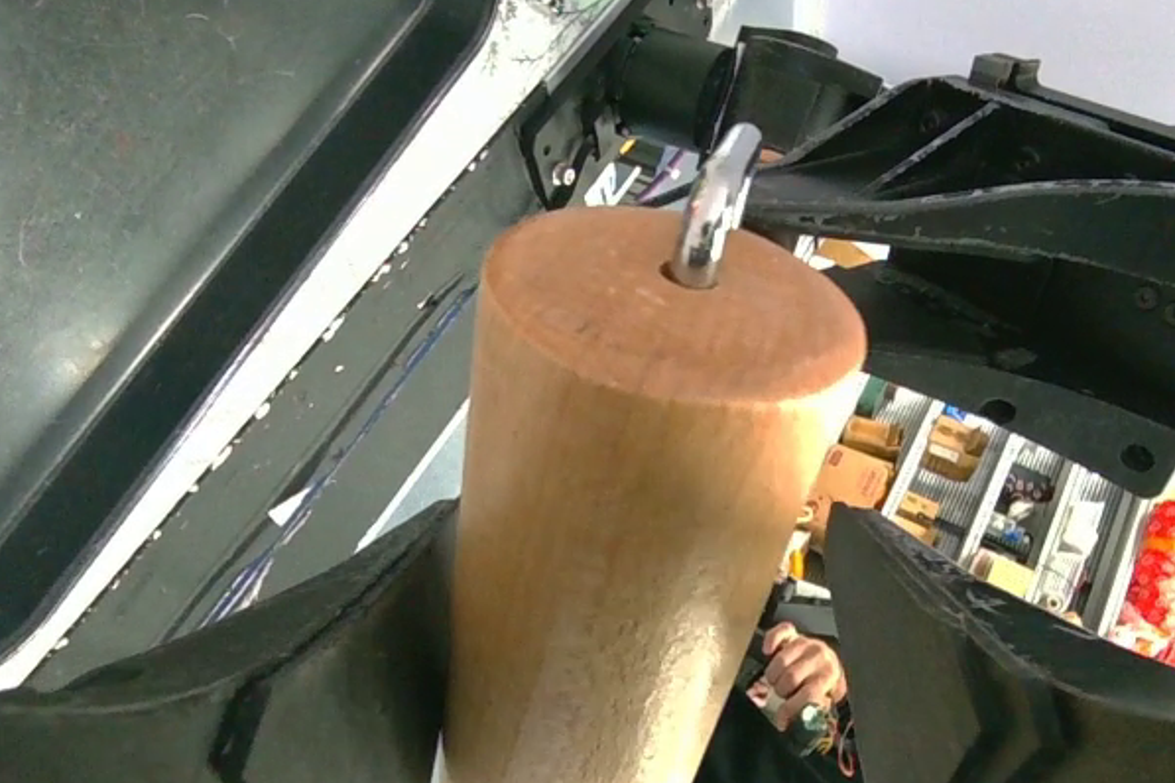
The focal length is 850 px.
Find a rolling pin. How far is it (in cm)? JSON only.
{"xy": [670, 347], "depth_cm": 8.1}
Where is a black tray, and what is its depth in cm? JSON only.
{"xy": [124, 103], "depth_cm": 26.2}
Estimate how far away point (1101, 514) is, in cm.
404.9
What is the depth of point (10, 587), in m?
0.277
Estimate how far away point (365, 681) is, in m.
0.090
